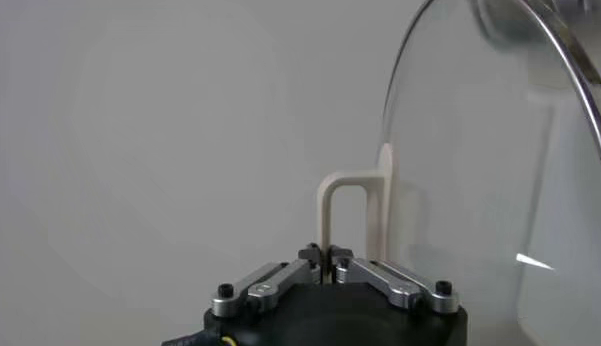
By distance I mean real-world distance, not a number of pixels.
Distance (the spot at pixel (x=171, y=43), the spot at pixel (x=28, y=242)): 458mm
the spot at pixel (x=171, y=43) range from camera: 531mm
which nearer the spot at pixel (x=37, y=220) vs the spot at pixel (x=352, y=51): The spot at pixel (x=352, y=51)
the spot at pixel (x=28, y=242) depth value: 614mm
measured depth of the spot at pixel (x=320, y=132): 542mm
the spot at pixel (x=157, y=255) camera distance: 608mm
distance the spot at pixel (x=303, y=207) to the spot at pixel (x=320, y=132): 132mm
